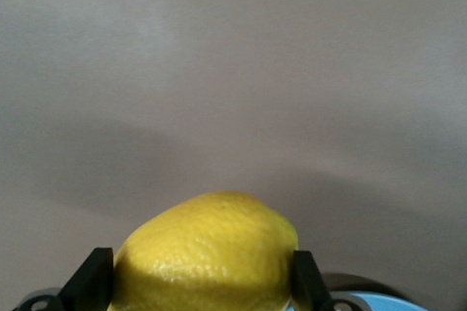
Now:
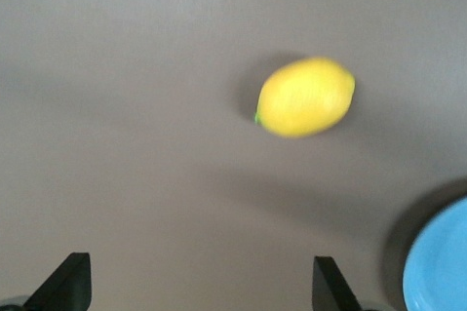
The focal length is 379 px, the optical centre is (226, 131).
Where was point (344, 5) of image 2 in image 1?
[121, 78]
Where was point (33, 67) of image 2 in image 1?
out of view
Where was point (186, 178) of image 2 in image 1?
out of view
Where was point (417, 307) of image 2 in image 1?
out of view
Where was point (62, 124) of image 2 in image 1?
out of view
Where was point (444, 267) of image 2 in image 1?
out of view
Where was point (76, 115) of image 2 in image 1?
out of view
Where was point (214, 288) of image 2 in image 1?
out of view
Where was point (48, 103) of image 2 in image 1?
out of view
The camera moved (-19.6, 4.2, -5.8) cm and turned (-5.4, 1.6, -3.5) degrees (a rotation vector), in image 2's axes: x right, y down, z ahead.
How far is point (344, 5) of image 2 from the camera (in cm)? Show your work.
Match in image 1: (121, 78)
Lens distortion: small
Corrected for the turn = (121, 78) rotated by (5.4, -1.6, 3.5) degrees = (112, 34)
Parallax in x = 112 − 344 = -232 px
Pixels from centre = 112 − 226 = -114 px
Depth = (focal length × move right − pixels from centre × move ahead) / parallax = (379 × (-19.6) − (-114) × (-5.8)) / (-232) = (-7428.4 − 661.2) / (-232) = -8089.6 / (-232) = 34.9 cm
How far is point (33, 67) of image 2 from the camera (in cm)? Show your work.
Match in image 1: out of view, so can't triangulate
Estimated depth ≈ 38.1 cm
